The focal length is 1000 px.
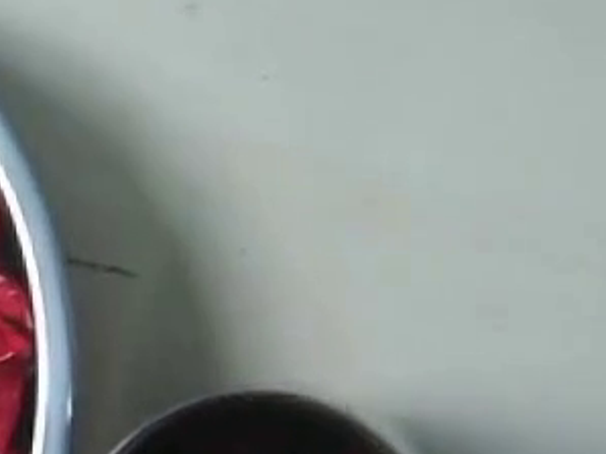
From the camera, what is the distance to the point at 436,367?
238 millimetres

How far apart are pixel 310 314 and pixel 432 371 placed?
0.032 meters

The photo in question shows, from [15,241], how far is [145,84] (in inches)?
2.49

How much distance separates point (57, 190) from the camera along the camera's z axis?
25.7cm

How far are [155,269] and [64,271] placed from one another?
0.126 ft

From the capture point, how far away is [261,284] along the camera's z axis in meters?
0.247

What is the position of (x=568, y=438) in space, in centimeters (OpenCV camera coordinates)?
(6.0, 4.8, 23.2)

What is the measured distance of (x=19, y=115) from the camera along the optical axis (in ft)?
0.863

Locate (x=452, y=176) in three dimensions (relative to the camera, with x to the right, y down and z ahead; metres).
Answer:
(0.036, -0.012, 0.249)

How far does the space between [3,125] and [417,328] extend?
0.107 metres

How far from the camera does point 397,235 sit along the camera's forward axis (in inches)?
9.70

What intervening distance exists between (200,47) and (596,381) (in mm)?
127

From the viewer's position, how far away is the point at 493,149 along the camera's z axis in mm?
249

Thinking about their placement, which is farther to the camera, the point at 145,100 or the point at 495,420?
the point at 145,100

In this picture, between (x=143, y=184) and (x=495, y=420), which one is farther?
(x=143, y=184)

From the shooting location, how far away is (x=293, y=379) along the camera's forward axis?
24.0cm

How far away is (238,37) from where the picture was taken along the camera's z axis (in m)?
0.263

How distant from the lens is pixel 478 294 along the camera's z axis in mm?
241

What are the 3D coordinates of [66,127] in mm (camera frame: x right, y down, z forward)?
(-62, -26, 261)

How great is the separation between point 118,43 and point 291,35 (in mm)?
46
